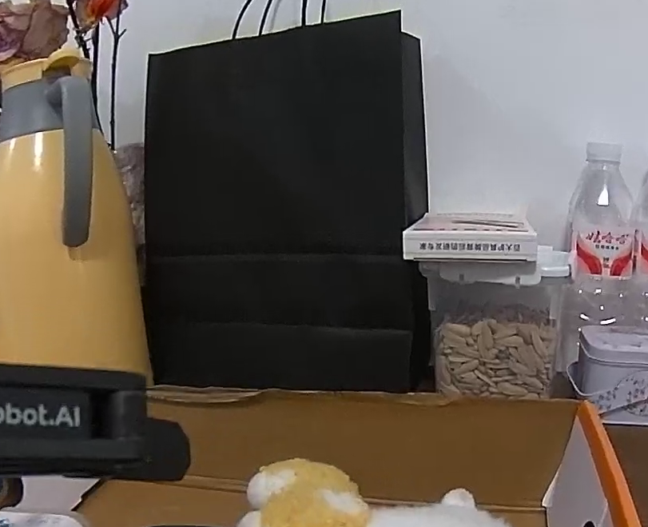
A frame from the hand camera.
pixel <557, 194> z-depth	55 centimetres
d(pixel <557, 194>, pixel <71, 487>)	49 centimetres
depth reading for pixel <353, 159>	49 centimetres
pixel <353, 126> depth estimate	48 centimetres
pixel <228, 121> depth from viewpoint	53 centimetres
